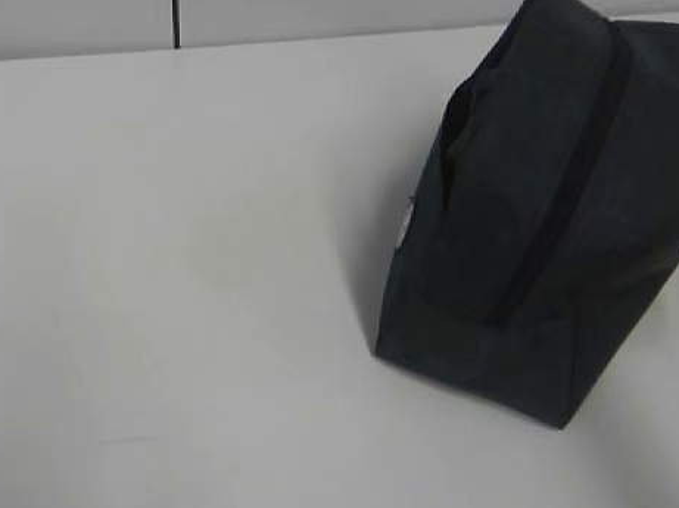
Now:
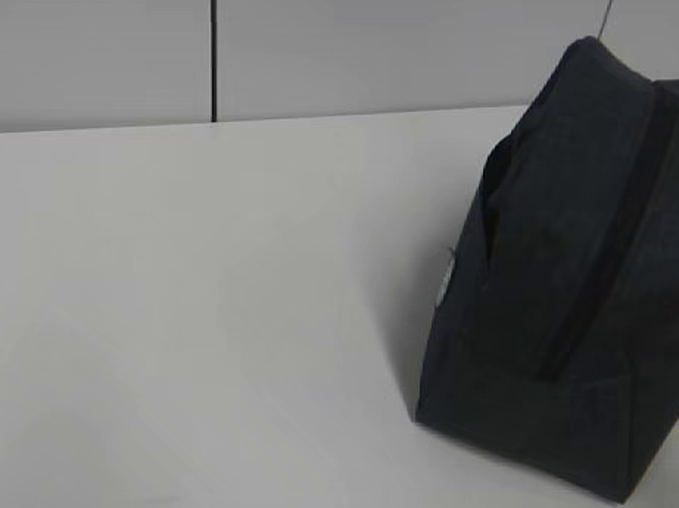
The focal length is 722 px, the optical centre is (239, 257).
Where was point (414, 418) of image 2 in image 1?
[373, 352]
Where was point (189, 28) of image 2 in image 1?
out of view
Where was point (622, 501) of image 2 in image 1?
[561, 427]
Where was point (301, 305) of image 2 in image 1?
[267, 243]
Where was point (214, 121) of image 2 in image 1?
[177, 47]
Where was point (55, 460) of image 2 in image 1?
[32, 401]
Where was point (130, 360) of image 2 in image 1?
[101, 301]
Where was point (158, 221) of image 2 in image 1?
[124, 157]
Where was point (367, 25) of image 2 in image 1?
out of view
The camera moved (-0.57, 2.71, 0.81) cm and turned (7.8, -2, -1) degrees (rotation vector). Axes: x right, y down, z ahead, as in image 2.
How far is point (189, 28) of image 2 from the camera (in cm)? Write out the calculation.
Same point in image 1: out of view, so can't triangulate
Depth ≈ 66.4 cm
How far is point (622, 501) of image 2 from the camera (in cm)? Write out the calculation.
Same point in image 1: (561, 427)
Lens distortion: small
Corrected for the turn = (561, 427) rotated by (-7.8, 2, 1) degrees = (603, 545)
Disparity in y = 545 − 501 = 44 px
Pixels from centre = 545 − 257 = 288 px
Depth = (focal length × move down − pixels from centre × move ahead) / disparity = (722 × 2.71 − 288 × 0.81) / 44 = (1956.62 − 233.28) / 44 = 1723.34 / 44 = 39.2 cm
